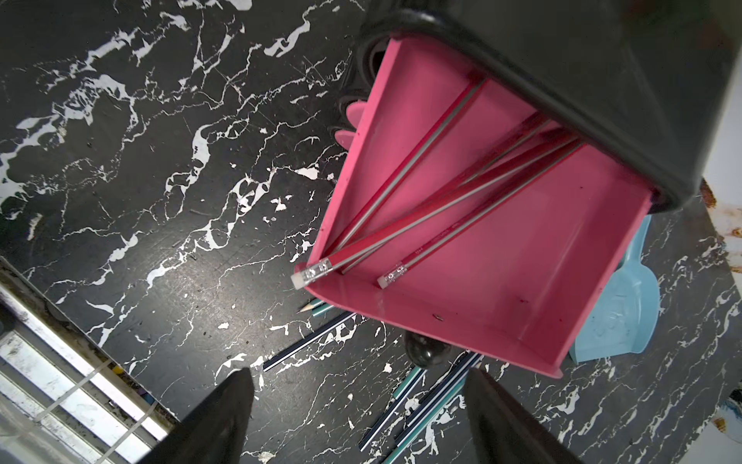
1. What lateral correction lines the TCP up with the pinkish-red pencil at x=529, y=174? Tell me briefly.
My estimate is 10.4 centimeters right.
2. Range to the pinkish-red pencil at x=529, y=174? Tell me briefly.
The depth is 16.1 centimeters.
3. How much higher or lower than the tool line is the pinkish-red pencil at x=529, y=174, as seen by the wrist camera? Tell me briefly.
4.7 centimeters up in the wrist view.
